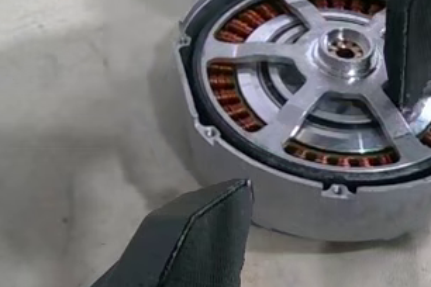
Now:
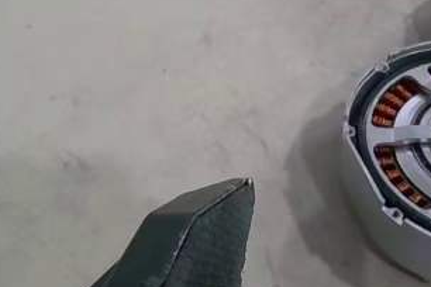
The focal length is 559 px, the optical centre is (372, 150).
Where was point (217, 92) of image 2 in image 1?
[67, 3]
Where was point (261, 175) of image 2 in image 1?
[93, 93]
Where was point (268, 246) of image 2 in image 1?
[75, 171]
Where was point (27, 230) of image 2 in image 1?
out of view
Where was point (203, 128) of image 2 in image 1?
[37, 39]
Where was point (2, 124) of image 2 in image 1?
out of view
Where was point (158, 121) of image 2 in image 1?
out of view
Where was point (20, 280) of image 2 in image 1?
out of view
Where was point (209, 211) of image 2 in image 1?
on the gripper
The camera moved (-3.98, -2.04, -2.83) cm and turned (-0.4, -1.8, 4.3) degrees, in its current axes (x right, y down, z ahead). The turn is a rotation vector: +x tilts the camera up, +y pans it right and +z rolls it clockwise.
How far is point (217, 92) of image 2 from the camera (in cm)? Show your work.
Same point in image 1: (67, 3)
Lens distortion: too large to triangulate
Depth ≈ 21.6 cm
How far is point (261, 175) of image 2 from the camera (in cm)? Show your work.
Same point in image 1: (93, 93)
Lens distortion: small
Without the rotation = (93, 93) rotated by (0.4, 1.8, -4.3) degrees = (111, 110)
Parallax in x = 111 - 261 = -150 px
Pixels from centre = 111 - 372 = -261 px
Depth = (focal length × move right - pixels from centre × move ahead) / parallax = (559 × (-3.98) - (-261) × (-2.83)) / (-150) = (-2224.82 - 738.63) / (-150) = -2963.45 / (-150) = 19.8 cm
